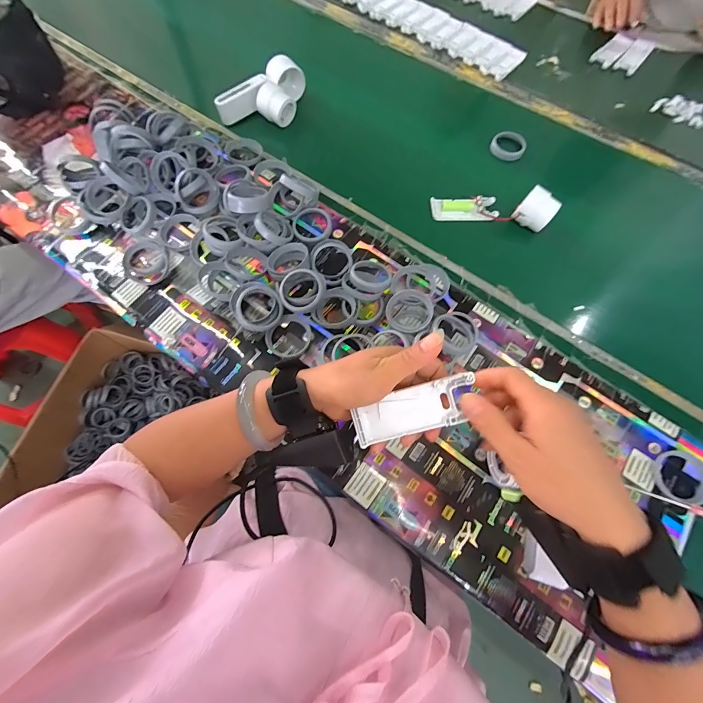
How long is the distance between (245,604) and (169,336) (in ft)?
1.187

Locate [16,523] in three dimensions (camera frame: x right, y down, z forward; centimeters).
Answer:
(-22.6, 11.6, 23.2)

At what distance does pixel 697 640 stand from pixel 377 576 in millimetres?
258

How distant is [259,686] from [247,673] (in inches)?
0.42

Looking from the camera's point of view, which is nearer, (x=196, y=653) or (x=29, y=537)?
(x=196, y=653)

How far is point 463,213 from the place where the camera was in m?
0.567

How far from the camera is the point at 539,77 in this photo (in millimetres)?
695

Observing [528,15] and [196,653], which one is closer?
[196,653]

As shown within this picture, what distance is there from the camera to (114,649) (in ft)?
0.573

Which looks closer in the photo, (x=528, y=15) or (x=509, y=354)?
(x=509, y=354)

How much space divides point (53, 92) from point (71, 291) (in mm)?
420

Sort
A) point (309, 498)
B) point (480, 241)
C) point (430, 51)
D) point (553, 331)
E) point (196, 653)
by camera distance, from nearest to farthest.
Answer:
point (196, 653) < point (309, 498) < point (553, 331) < point (430, 51) < point (480, 241)

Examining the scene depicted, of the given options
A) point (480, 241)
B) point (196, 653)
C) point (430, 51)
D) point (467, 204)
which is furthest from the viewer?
point (480, 241)

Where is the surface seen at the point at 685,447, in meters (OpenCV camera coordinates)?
(0.413, 0.119, 0.423)

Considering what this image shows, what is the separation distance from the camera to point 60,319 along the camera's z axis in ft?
3.982

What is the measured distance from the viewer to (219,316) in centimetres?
47.7

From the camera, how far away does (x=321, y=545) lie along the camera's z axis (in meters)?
0.272

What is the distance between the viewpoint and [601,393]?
44.5 cm

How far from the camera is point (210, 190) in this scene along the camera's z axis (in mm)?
536

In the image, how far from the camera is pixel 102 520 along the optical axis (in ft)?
0.786

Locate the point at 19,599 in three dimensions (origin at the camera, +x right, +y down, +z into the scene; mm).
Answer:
(-167, 125, 173)

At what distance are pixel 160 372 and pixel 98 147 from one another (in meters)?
0.709

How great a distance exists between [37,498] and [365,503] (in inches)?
11.49
